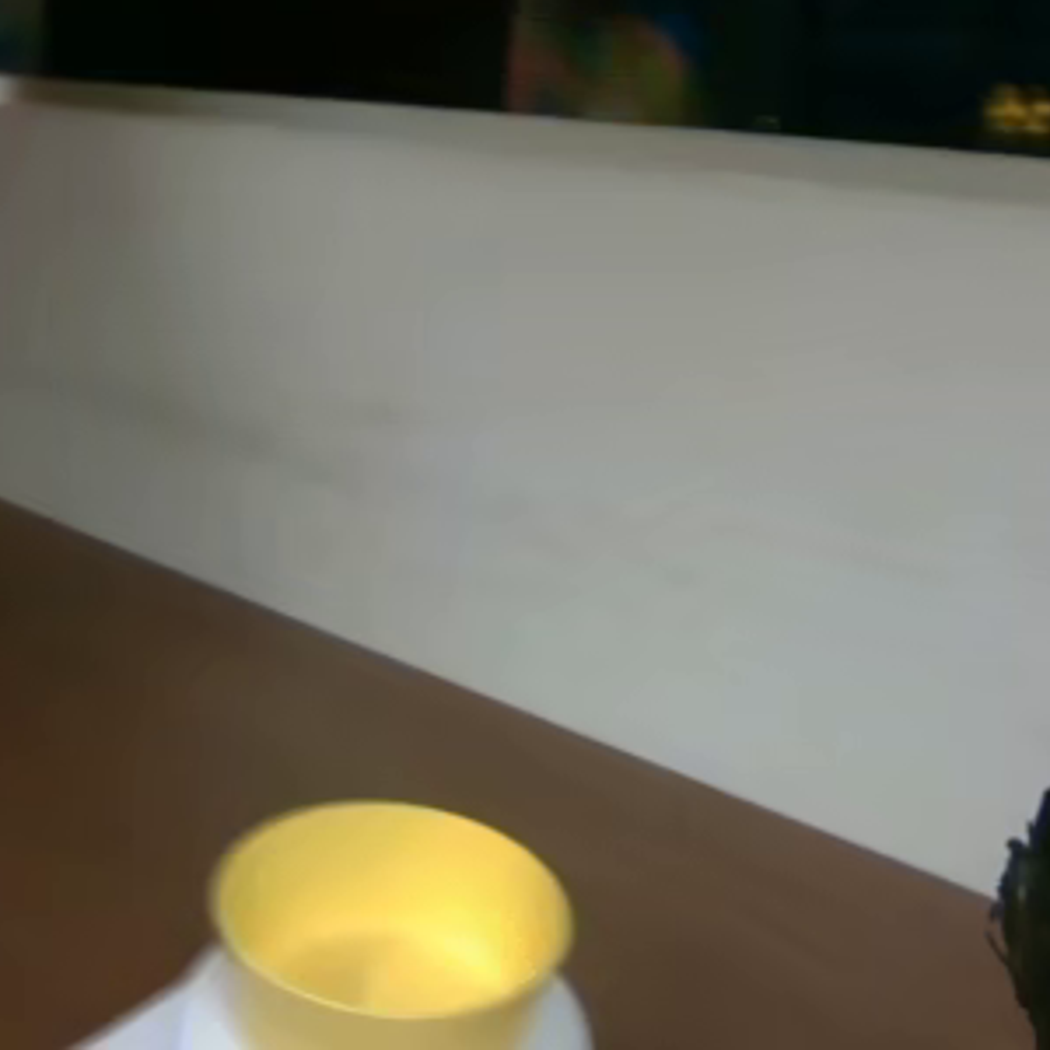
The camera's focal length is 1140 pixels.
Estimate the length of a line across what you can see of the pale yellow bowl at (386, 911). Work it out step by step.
True size ≈ 11.8 cm
Opposite edges: (218, 925), (568, 925)
Apparent size = 568 − 218 = 350 px
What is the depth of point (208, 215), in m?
0.90
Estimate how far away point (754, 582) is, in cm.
67.0
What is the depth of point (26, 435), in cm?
104.2
